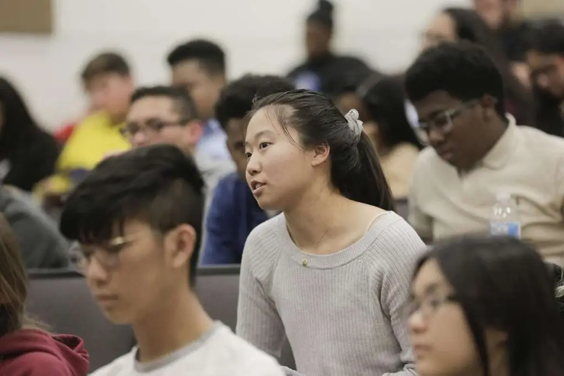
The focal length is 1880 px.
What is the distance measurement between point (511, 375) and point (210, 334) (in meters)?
0.48

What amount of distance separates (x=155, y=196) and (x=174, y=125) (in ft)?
12.8

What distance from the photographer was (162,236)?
305 cm

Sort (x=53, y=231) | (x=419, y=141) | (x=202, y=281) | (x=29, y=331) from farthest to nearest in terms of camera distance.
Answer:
(x=419, y=141)
(x=53, y=231)
(x=202, y=281)
(x=29, y=331)

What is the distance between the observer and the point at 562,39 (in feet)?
24.8

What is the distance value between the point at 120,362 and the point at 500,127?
2712 mm

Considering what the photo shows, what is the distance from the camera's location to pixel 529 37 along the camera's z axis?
10148 millimetres

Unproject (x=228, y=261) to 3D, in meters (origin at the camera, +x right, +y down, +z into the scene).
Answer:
(-0.18, 0.24, 6.23)

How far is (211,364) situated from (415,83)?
9.23 ft

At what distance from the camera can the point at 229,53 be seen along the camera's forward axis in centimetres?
1316

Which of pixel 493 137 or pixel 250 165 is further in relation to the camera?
pixel 493 137

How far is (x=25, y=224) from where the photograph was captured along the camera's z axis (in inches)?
253

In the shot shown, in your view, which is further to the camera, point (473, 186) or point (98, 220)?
point (473, 186)

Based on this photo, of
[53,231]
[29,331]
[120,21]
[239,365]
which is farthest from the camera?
[120,21]

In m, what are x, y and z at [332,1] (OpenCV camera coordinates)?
(0.36, -1.32, 13.30)

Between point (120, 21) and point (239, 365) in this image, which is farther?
point (120, 21)

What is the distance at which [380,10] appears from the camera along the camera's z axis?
43.6ft

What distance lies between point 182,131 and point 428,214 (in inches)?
51.1

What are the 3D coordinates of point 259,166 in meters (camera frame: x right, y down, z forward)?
(-0.05, -0.05, 4.00)

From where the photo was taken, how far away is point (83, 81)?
34.0ft

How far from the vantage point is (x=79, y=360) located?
3957 mm

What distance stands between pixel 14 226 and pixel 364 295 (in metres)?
2.58

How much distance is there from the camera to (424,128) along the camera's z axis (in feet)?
18.5
